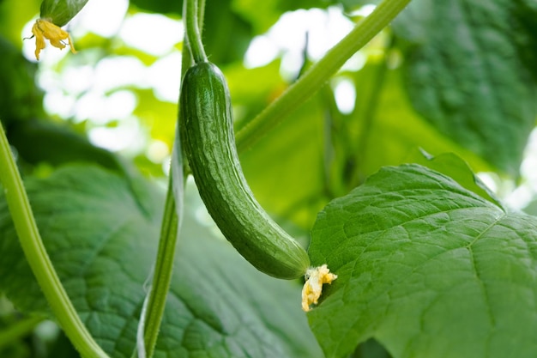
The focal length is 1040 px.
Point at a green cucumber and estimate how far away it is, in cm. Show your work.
Location: (229, 177)
Edge pixels: (184, 75), (275, 276)
Apparent size = √((275 − 184)² + (276 − 75)²) = 221 px
True size ≈ 12.9 cm
Distance = focal length × true size / apparent size = 1040 × 12.9 / 221 = 60.7 cm
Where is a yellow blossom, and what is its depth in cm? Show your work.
Location: (315, 285)
Edge pixels: (302, 309), (326, 265)
Apparent size = √((326 − 302)² + (309 − 265)²) = 50 px
True size ≈ 2.9 cm
Distance = focal length × true size / apparent size = 1040 × 2.9 / 50 = 60.3 cm
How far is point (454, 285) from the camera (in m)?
0.564
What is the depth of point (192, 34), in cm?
64.9
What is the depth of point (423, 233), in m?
0.613
